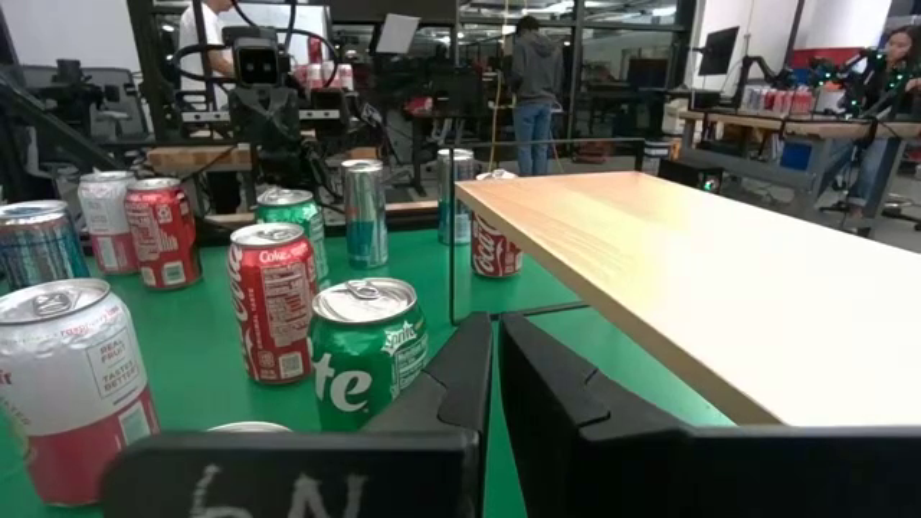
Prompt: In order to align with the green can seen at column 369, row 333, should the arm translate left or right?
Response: left

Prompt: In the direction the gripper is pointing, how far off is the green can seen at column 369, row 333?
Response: 109mm

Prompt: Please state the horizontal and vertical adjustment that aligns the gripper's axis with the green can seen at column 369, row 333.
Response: left 55mm, then down 62mm

